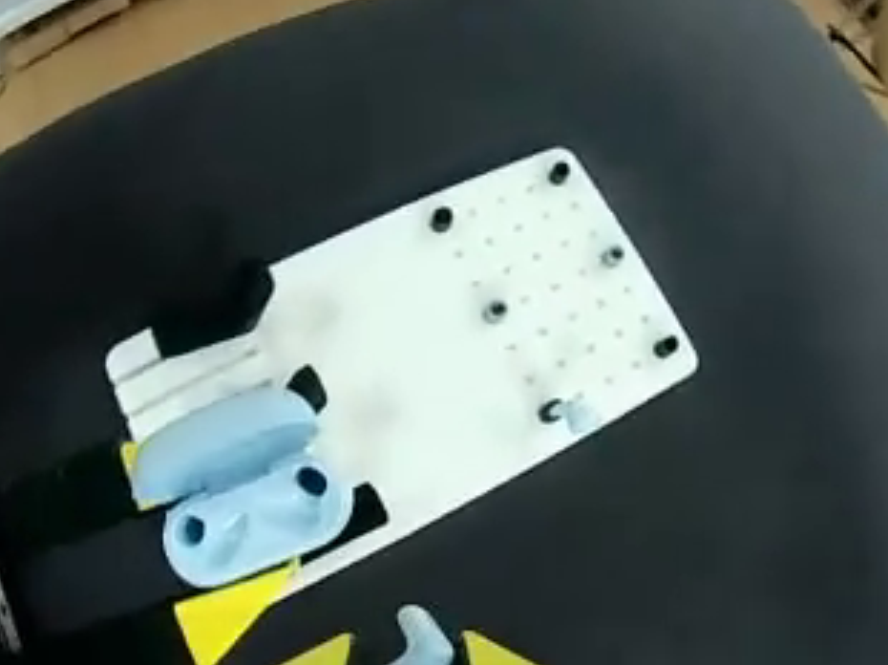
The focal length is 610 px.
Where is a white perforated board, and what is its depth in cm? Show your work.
Location: (436, 385)
Edges: (336, 238), (468, 502)
Apparent size = √((468 − 336)² + (502 − 238)²) = 295 px
Physical size ≈ 15.7 cm
Distance = focal length × physical size ÷ apparent size = 610 × 15.7 ÷ 295 = 32.5 cm
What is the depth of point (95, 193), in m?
0.317
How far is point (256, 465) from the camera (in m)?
0.143
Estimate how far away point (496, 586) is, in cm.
30.1
